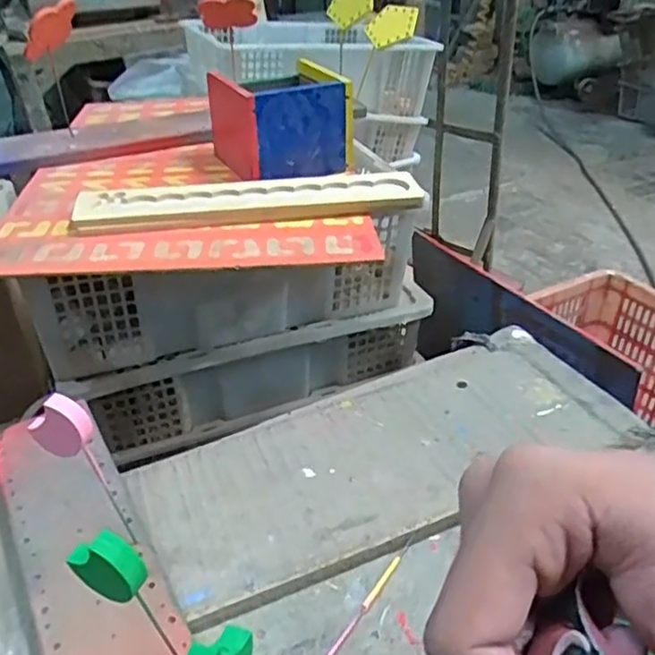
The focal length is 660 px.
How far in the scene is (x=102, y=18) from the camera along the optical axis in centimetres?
234.5

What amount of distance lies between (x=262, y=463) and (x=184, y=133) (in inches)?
20.18

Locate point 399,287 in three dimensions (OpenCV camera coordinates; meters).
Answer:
(0.097, -0.054, 0.898)

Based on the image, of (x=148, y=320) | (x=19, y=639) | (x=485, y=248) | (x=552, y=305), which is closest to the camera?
(x=19, y=639)

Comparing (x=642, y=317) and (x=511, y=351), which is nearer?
(x=511, y=351)

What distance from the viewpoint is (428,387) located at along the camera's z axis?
66.9 centimetres

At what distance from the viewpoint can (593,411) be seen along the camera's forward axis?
62.9 centimetres

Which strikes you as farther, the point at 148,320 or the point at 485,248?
the point at 485,248

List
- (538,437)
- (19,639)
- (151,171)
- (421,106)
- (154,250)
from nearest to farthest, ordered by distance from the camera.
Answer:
1. (19,639)
2. (538,437)
3. (154,250)
4. (151,171)
5. (421,106)

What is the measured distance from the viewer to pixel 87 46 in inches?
84.14

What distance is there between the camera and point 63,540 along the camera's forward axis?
1.653 feet

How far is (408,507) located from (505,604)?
39.0 centimetres

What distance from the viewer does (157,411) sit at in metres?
0.816

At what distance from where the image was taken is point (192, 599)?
0.473 meters

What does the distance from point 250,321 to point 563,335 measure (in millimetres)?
370

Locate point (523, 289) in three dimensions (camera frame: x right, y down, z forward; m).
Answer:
(0.599, -0.117, 2.035)

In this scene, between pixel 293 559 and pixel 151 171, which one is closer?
pixel 293 559

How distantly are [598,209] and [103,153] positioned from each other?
2225 mm

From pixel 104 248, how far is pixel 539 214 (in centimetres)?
211.6

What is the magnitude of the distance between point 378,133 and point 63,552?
3.784 feet

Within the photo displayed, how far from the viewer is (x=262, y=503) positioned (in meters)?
0.552

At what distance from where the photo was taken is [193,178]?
2.729ft

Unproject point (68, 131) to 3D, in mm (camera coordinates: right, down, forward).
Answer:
(-354, -267, 907)
